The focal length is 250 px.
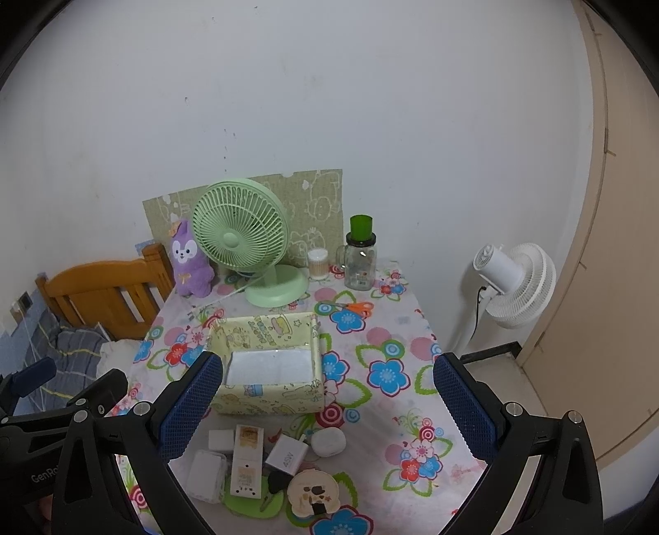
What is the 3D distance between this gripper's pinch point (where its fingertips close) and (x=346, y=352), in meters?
0.383

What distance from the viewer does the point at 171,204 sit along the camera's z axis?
613mm

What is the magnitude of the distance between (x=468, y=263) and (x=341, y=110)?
2.167ft

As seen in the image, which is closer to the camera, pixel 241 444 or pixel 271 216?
pixel 241 444

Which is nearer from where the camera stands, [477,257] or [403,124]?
[403,124]

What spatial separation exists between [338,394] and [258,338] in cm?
18.5

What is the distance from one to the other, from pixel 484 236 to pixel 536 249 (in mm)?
201

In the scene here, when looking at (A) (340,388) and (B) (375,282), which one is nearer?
(A) (340,388)

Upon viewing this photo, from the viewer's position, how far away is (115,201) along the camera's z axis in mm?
569

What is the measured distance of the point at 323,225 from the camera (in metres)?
0.701

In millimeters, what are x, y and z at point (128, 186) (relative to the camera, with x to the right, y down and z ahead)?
(-605, -291, 552)

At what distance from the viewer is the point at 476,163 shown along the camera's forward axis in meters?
0.606

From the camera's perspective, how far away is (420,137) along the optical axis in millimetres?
567

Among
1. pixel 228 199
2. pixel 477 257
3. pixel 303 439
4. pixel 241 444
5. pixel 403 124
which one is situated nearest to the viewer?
pixel 241 444

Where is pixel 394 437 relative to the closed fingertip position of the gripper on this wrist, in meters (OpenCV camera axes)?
(0.105, 0.211, 0.211)

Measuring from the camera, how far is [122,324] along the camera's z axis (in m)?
0.822

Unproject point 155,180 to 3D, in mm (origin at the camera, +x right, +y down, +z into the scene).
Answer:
(-492, -290, 563)

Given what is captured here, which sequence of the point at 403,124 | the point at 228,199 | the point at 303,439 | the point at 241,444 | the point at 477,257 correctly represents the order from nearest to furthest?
the point at 241,444 → the point at 303,439 → the point at 228,199 → the point at 403,124 → the point at 477,257

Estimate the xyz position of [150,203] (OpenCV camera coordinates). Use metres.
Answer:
(-0.532, -0.236, 0.598)

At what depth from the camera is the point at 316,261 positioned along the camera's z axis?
0.670 metres

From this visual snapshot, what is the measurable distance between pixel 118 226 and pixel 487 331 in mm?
1649

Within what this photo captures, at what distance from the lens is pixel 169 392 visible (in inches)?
2.92

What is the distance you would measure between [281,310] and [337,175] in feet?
1.221

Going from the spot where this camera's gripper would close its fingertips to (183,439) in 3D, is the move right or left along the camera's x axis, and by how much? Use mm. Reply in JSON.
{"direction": "left", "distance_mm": 54}

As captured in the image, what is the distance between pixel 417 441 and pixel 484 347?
1.123 meters

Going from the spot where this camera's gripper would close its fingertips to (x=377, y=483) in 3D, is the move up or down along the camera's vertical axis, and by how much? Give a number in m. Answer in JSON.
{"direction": "down", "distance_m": 0.259}

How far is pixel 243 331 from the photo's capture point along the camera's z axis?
460mm
